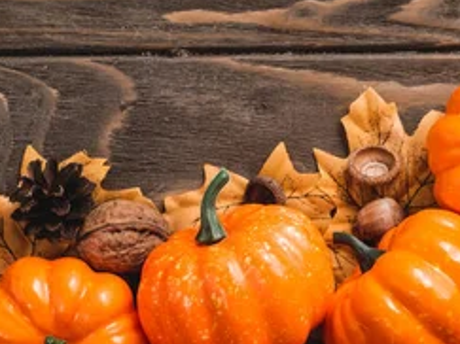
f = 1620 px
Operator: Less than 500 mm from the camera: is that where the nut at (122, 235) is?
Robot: No
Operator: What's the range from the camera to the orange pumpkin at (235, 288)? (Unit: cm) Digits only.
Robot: 65.9
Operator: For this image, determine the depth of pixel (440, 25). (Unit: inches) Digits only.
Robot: 29.2
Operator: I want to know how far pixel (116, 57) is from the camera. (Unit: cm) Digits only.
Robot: 74.0
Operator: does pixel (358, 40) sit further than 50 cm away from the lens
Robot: Yes
